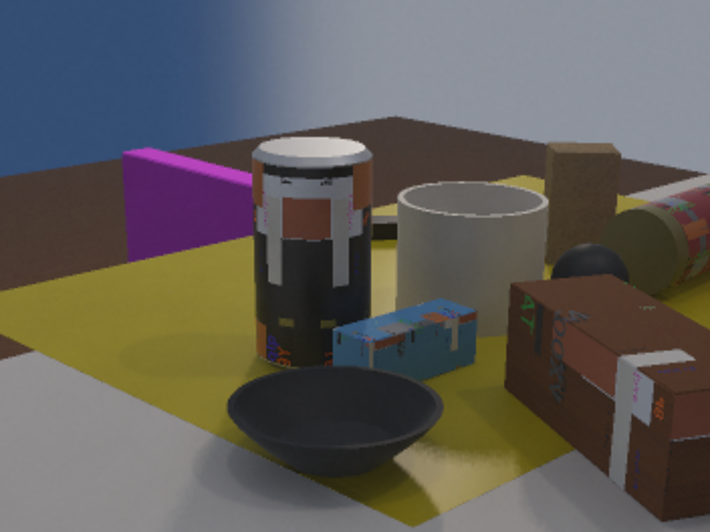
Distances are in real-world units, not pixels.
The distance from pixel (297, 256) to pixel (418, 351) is 3.3 inches.
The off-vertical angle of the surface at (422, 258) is 0 deg.
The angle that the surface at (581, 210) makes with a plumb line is 0 deg.
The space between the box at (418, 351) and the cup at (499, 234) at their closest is 1.1 inches.
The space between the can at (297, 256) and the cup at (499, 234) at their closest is 1.8 inches.
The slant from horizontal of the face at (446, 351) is 90 deg.
